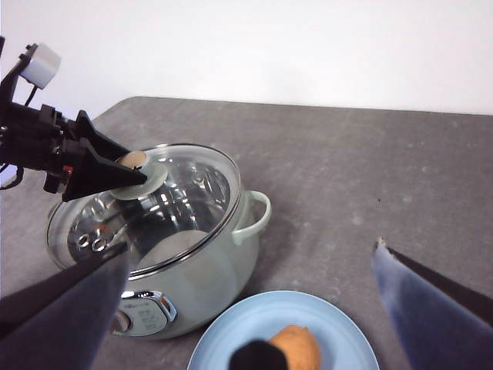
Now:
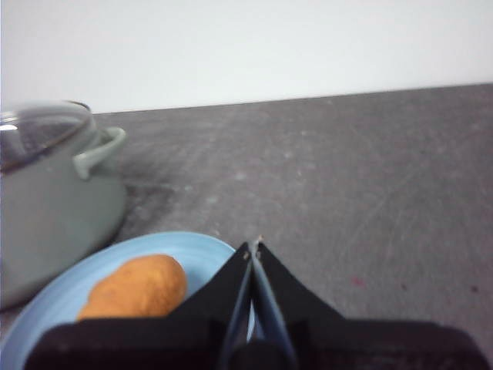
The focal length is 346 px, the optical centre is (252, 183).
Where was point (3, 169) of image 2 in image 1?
[189, 253]
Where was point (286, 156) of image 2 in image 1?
[406, 200]
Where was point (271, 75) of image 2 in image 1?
[393, 85]
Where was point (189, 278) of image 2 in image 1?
[317, 340]
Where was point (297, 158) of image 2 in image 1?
[417, 207]
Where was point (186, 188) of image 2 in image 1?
[304, 224]
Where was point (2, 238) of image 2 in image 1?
[182, 299]
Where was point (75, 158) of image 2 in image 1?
[234, 232]
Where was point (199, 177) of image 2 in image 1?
[317, 213]
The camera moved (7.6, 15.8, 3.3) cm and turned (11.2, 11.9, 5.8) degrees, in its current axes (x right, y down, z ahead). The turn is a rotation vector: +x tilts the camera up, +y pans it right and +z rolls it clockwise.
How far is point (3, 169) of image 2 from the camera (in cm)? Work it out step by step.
Match in image 1: (189, 253)
Lens distortion: small
With the camera's turn undone = (189, 253) rotated by (-11.2, -11.9, -5.8) degrees = (116, 345)
Shift in y = 345 - 169 = 176 px
Pixels from centre = 345 - 183 = 162 px
Depth = (focal length * move down - pixels from centre * move ahead) / shift = (346 * 15.8 - 162 * 3.3) / 176 = (5466.8 - 534.6) / 176 = 4932.2 / 176 = 28.0 cm
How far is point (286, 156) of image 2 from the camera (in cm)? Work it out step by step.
Match in image 1: (406, 200)
Lens distortion: small
With the camera's turn undone = (406, 200) rotated by (-11.2, -11.9, -5.8) degrees = (333, 254)
Shift in y = 254 - 156 = 98 px
Pixels from centre = 254 - 183 = 71 px
Depth = (focal length * move down - pixels from centre * move ahead) / shift = (346 * 15.8 - 71 * 3.3) / 98 = (5466.8 - 234.3) / 98 = 5232.5 / 98 = 53.4 cm
